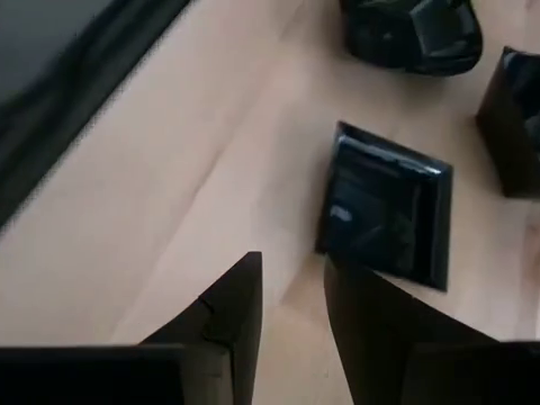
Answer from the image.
From the fingertips, how far forward (along the gripper axis) is the rounded plate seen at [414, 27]?
Approx. 0.117 m.
From the wrist camera view, is the rounded plate on the gripper's left side?
nope
How far is the rounded plate displaced vertically from the end effector's aim, in the end effector frame?
Jog 0.076 m up.
